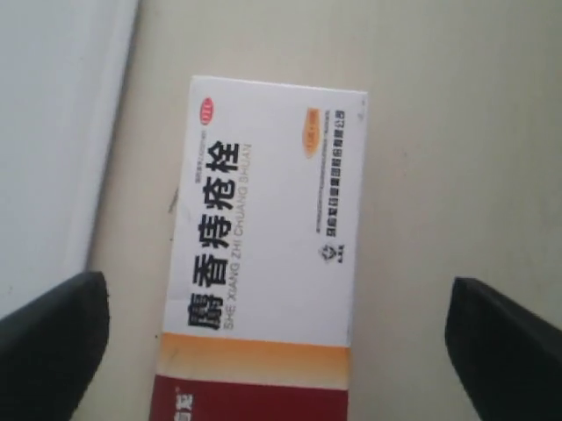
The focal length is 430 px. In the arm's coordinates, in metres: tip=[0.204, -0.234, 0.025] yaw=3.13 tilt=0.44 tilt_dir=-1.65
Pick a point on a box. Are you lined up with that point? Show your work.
Box: at (273, 228)
Where the gripper would land: (285, 306)
Error right in the image ≈ -0.003 m
Error up in the image ≈ 0.021 m
Image right, in the arm's axes = (cos(yaw), sin(yaw)) = (cos(3.13), sin(3.13)) = (-1.000, 0.012)
Image up, in the arm's axes = (-sin(yaw), cos(yaw)) = (-0.012, -1.000)
Move = error right × image right + error up × image up = -0.003 × (-1.000, 0.012) + 0.021 × (-0.012, -1.000) = (0.003, -0.021) m
Goal = tip + move = (0.204, -0.234) + (0.003, -0.021) = (0.207, -0.255) m
Distance to move = √(0.003² + (-0.021)²) = 0.021 m
Lined up (within 0.02 m)? 0.021 ≥ 0.02, so no
